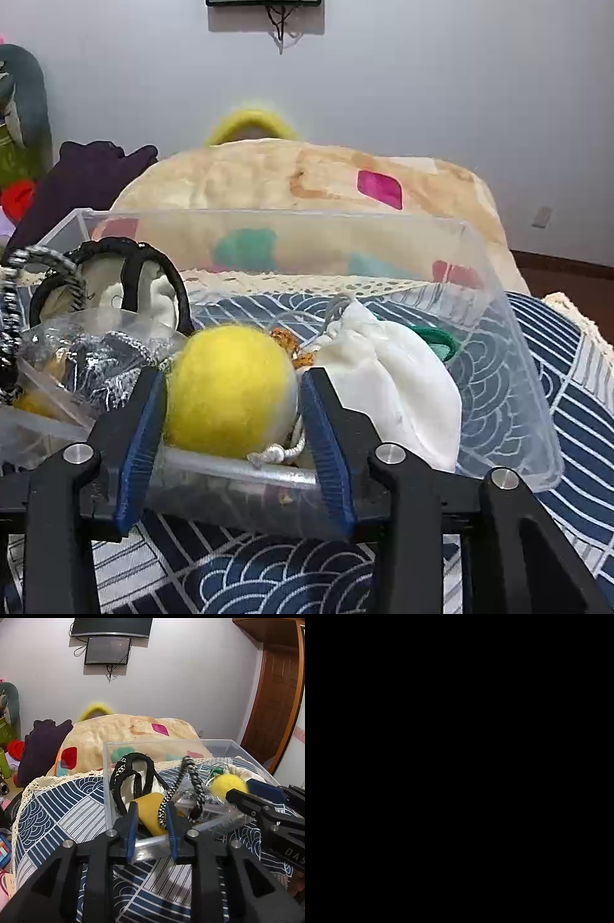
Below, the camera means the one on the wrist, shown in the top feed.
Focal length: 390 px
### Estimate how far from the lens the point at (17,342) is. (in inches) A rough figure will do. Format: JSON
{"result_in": 4}

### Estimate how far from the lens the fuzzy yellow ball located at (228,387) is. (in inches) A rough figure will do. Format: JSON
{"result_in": 5}

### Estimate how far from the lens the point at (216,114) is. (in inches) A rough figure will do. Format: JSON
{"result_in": 52}

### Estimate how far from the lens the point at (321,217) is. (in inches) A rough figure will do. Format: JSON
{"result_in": 9}

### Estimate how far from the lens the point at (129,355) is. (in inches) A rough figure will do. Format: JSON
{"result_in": 5}

